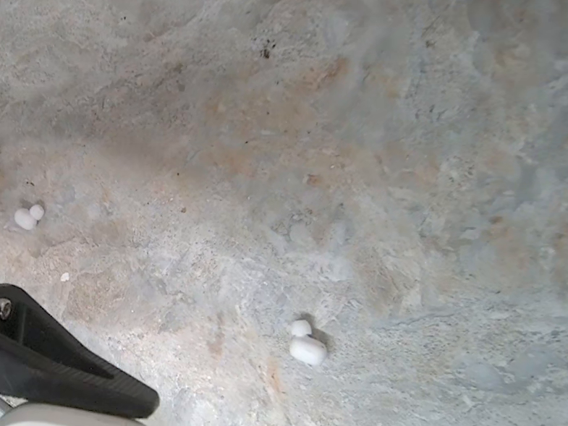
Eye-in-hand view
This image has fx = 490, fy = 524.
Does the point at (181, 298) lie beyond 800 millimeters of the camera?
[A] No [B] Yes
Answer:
A
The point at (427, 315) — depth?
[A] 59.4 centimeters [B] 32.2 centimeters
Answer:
B
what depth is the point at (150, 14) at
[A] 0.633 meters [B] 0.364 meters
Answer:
B
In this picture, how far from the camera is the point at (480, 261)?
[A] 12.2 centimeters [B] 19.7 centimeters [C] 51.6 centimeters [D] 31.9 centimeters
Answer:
D
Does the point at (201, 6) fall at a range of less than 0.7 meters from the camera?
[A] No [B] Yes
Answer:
B
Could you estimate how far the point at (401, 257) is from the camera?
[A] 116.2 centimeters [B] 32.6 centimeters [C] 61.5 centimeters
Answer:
B
